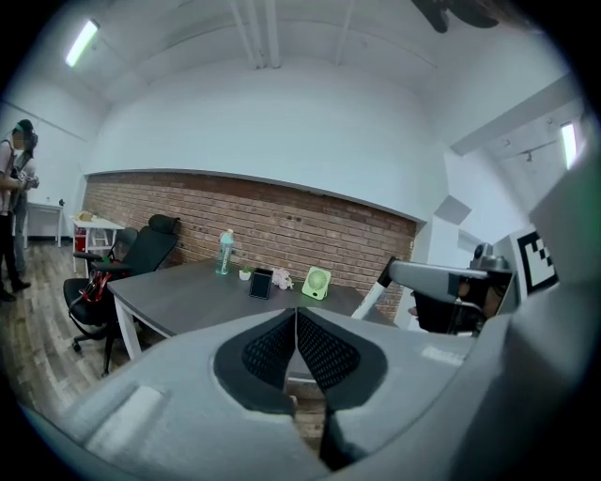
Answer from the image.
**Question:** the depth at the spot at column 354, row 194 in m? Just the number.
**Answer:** 0.969

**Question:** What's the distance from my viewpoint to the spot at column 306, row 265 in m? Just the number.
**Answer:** 1.103

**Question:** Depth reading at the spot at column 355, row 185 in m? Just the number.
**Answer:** 0.968

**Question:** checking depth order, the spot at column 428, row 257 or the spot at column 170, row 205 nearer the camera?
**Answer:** spot at column 428, row 257

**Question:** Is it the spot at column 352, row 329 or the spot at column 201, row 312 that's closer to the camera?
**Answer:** spot at column 352, row 329

